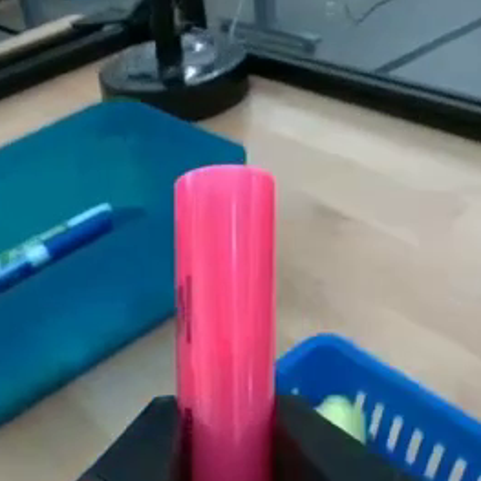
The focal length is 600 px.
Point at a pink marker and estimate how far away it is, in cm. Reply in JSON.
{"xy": [224, 333], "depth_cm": 9.9}
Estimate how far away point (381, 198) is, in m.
0.35
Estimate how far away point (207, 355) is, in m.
0.10
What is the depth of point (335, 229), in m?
0.33
